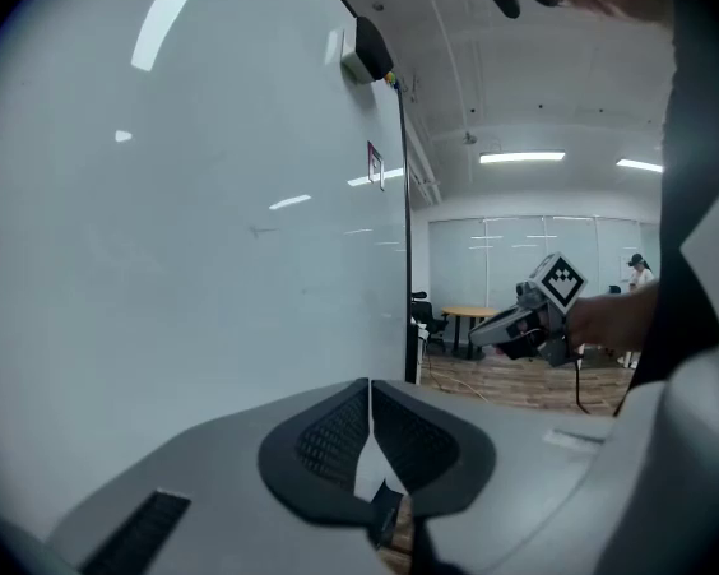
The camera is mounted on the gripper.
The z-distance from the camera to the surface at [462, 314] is 262.7 cm.
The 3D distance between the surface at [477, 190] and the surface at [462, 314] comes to 231.4 cm.
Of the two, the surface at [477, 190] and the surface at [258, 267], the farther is the surface at [477, 190].
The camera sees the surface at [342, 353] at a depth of 17.3 cm.
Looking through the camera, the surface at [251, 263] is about 9.5 cm away.
